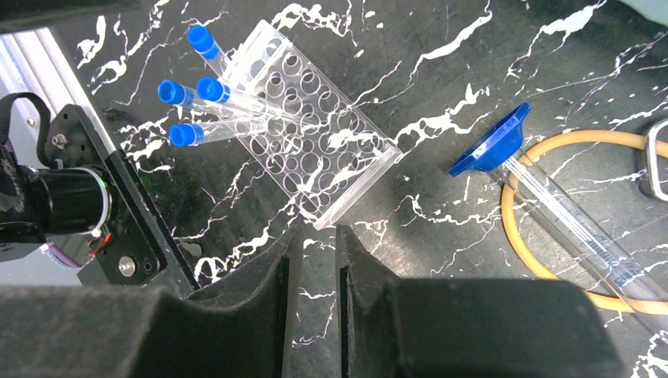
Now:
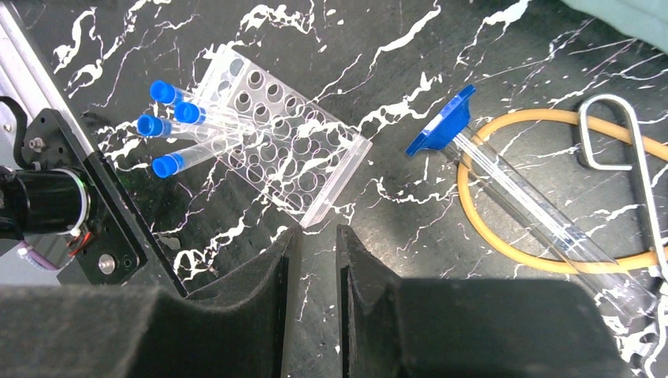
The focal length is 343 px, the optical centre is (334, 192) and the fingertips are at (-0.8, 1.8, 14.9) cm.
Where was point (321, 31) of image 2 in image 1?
[358, 34]
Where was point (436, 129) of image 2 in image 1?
[486, 153]
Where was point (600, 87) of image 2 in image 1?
out of view
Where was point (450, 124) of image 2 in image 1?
[502, 147]
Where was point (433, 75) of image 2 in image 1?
[480, 88]
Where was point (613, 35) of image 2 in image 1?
out of view
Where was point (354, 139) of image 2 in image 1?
[388, 148]
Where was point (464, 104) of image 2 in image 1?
[519, 127]
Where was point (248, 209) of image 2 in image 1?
[273, 220]
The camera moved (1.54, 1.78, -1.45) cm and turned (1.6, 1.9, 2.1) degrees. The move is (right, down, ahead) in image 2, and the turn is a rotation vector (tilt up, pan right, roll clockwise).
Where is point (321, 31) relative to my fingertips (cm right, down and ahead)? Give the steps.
In image 1: (358, 34)
Lens distortion: small
Corrected for the turn = (358, 34) rotated by (-1.6, -1.9, -2.1) degrees = (341, 45)
Shift in x = 341 - 321 = 20 px
Pixels from centre = 341 - 334 = 7 px
Depth = (focal length * move right - pixels from centre * move ahead) / shift = (343 * 1.54 - 7 * (-1.45)) / 20 = (528.22 - (-10.15)) / 20 = 538.37 / 20 = 26.9 cm
Right of the camera ≈ -1.1 cm
Down from the camera ≈ -12.8 cm
Offset = (right, down, depth) - fingertips = (-1.1, -12.8, 26.9) - (-0.8, 1.8, 14.9) = (-0.3, -14.6, 12.0) cm
Between the fingers? no
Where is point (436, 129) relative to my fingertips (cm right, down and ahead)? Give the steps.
In image 1: (486, 153)
Lens distortion: small
Corrected for the turn = (486, 153) rotated by (-1.6, -1.9, -2.1) degrees = (471, 158)
Shift in x = 471 - 436 = 35 px
Pixels from centre = 471 - 334 = 137 px
Depth = (focal length * move right - pixels from centre * move ahead) / shift = (343 * 1.54 - 137 * (-1.45)) / 35 = (528.22 - (-198.65)) / 35 = 726.87 / 35 = 20.8 cm
Right of the camera = (x - centre x) * depth / focal length = (436 - 334) * 20.8 / 343 = 6.2 cm
Down from the camera = (y - centre y) * depth / focal length = (129 - 192) * 20.8 / 343 = -3.8 cm
Offset = (right, down, depth) - fingertips = (6.2, -3.8, 20.8) - (-0.8, 1.8, 14.9) = (7.0, -5.6, 5.9) cm
Between the fingers? no
